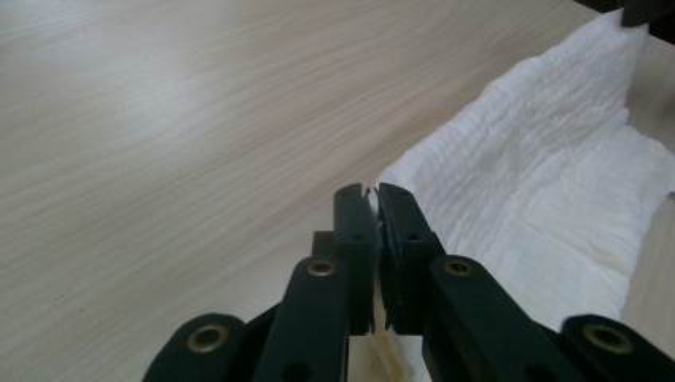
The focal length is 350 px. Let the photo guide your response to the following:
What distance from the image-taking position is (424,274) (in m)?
0.074

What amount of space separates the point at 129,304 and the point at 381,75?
228 mm

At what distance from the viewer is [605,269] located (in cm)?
19.0

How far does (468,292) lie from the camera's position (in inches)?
2.49

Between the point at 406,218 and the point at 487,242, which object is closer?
the point at 406,218

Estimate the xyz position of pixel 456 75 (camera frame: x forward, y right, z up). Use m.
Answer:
(0.294, 0.101, 0.099)

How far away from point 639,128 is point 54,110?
0.425m

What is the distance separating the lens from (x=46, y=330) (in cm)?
13.4

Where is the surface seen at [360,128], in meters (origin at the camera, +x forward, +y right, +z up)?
(0.234, 0.015, 0.043)

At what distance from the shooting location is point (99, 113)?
0.205 meters

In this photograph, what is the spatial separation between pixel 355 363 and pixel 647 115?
1.103ft

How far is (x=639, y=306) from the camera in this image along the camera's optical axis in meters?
0.183

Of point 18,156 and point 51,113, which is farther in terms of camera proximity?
point 51,113

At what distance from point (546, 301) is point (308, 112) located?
0.584 feet

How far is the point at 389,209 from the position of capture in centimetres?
8.9

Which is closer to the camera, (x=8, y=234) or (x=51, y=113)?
(x=8, y=234)

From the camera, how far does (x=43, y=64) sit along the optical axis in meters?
0.223

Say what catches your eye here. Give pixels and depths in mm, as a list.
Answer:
- white cloth (543, 191): 215 mm
